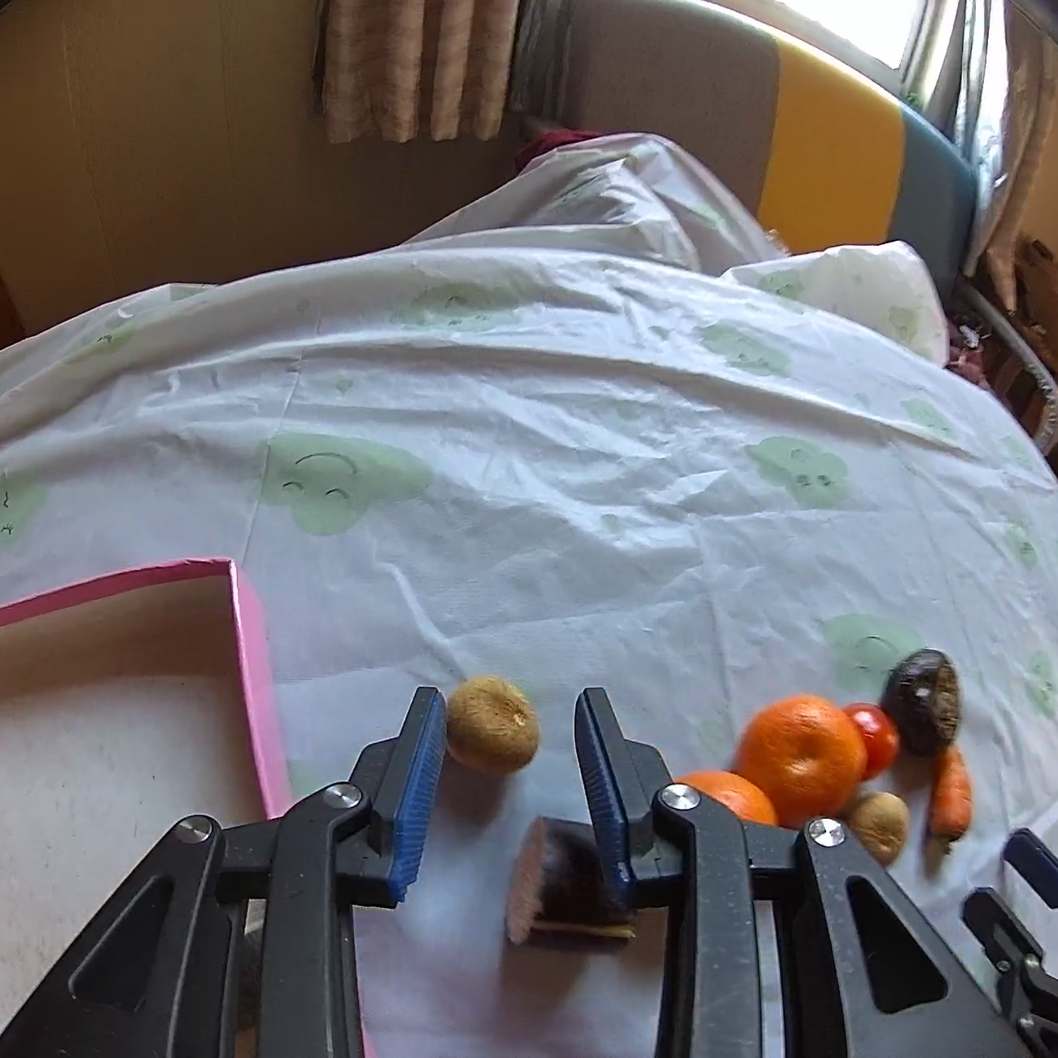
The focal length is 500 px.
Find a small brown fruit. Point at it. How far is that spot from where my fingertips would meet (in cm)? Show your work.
Where the fingertips would meet: at (508, 698), depth: about 13.1 cm
Small brown fruit: at (490, 718), depth: about 12.2 cm
Forward = object depth - fingertip depth = 12.2 - 13.1 = -0.9 cm
Right of the fingertips: about -0.5 cm
Down from the fingertips: about 0.3 cm
Total distance = sqrt(forward^2 + right^2 + down^2) = sqrt((-0.9)^2 + (-0.5)^2 + 0.3^2) = 1.1 cm
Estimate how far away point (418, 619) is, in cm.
15.4
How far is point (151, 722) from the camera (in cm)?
12.0
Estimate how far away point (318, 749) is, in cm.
13.0
